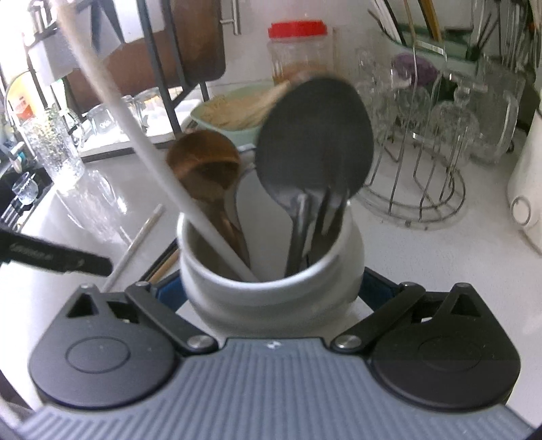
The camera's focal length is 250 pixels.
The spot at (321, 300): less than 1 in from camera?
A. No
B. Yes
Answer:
A. No
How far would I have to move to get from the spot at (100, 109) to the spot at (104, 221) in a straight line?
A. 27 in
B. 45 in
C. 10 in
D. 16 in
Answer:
C. 10 in
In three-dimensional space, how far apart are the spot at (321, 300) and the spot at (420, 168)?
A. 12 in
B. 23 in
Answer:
A. 12 in
